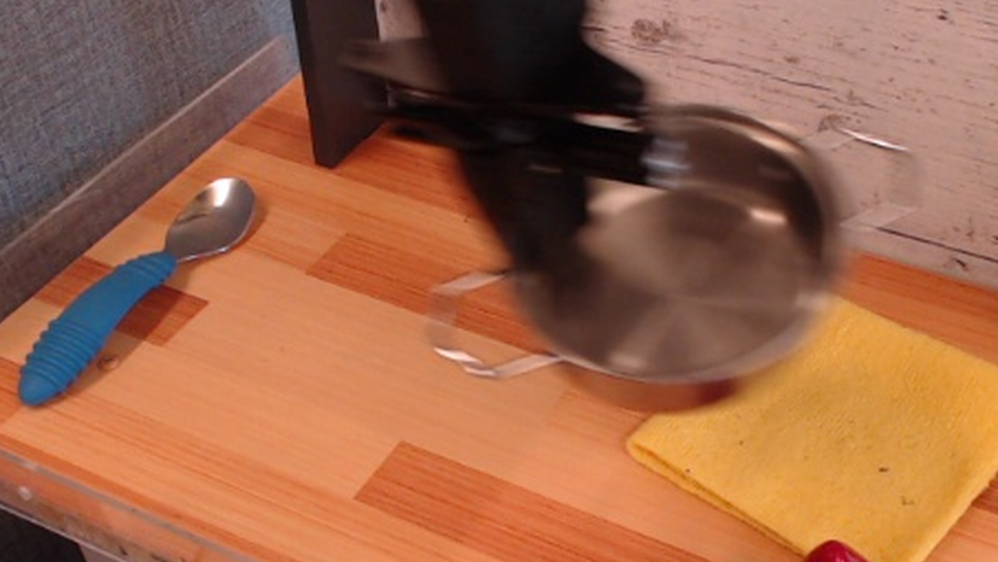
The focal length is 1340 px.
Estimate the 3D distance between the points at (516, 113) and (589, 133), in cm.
2.9
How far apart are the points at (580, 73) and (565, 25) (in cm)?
2.4
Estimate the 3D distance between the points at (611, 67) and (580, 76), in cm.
0.9
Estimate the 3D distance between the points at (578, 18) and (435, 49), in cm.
4.4
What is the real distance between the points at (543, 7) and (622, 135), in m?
0.041
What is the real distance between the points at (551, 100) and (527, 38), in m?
0.020
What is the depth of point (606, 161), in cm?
37.7
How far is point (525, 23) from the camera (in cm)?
36.6
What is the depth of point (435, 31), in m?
0.363
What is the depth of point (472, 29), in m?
0.354
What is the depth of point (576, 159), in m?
0.384
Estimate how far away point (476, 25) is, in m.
0.353
